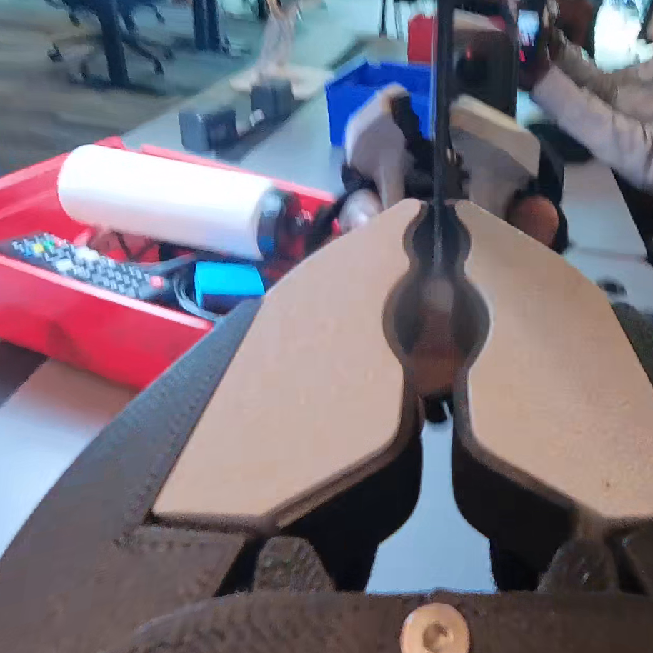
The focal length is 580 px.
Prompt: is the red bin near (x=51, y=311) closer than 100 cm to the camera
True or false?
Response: True.

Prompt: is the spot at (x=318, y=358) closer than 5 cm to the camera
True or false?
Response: False.

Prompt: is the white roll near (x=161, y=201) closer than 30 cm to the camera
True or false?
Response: False.

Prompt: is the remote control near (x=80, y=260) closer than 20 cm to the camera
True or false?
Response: False.

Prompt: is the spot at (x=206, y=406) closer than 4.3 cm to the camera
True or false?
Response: False.

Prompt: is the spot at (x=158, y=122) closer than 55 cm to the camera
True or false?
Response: False.

